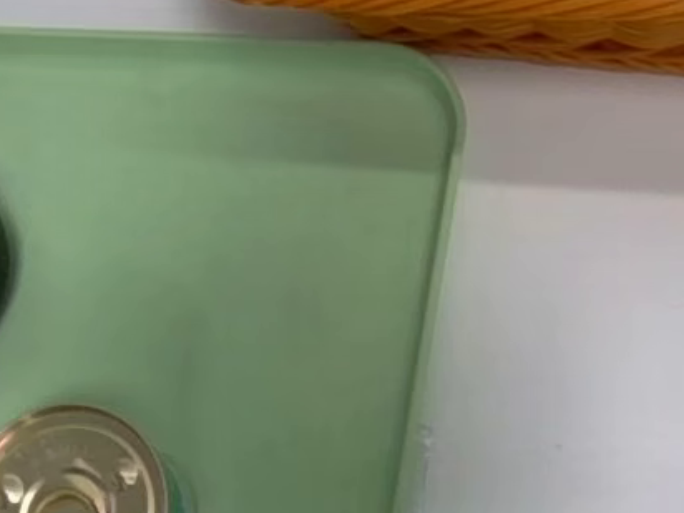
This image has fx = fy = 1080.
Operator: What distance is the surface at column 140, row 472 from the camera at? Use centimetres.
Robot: 30.4
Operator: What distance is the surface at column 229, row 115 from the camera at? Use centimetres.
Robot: 39.0
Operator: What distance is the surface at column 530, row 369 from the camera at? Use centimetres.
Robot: 33.8
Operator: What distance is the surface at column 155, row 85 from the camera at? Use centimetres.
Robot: 40.0
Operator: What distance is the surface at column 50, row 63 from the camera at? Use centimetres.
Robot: 41.2
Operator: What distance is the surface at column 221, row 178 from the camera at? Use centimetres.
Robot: 38.0
